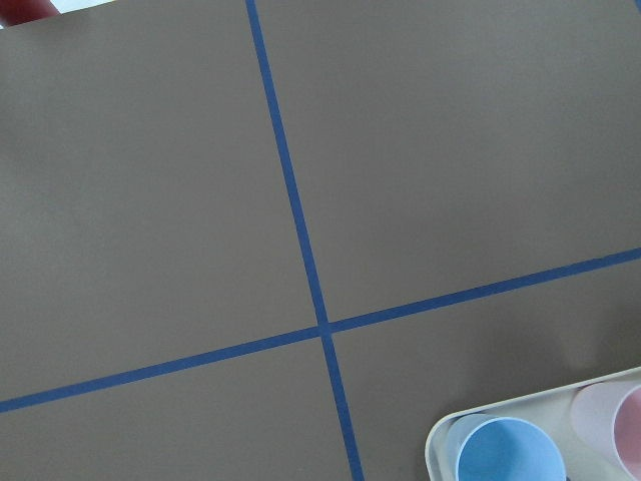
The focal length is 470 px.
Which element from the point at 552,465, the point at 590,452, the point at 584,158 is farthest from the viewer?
the point at 584,158

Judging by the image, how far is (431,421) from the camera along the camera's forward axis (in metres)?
0.411

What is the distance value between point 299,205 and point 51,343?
26.8 cm

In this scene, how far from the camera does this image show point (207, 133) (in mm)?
474

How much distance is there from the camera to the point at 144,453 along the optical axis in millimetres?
415

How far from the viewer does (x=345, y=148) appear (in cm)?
46.5

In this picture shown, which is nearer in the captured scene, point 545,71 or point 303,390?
point 303,390

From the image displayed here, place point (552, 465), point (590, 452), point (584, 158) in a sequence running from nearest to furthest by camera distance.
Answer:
point (552, 465), point (590, 452), point (584, 158)

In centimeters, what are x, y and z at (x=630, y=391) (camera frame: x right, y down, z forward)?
(22.5, 10.8, 33.6)

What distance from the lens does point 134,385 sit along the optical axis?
42.6cm

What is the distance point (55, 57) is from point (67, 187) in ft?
0.493

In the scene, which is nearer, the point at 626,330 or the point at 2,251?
the point at 626,330

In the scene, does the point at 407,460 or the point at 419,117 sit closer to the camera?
the point at 407,460

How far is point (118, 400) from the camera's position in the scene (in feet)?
1.393

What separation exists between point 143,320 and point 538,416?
36.8 cm

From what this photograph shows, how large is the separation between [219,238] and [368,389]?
0.198m

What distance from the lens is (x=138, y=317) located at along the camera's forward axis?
0.439m

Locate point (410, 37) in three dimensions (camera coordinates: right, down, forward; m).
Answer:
(0.093, -0.215, 0.487)

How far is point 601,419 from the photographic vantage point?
34.8cm

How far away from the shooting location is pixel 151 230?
45.5cm

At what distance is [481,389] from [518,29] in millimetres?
365

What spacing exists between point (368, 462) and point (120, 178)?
0.358 metres

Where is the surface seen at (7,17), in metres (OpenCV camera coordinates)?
(-0.360, -0.259, 0.530)
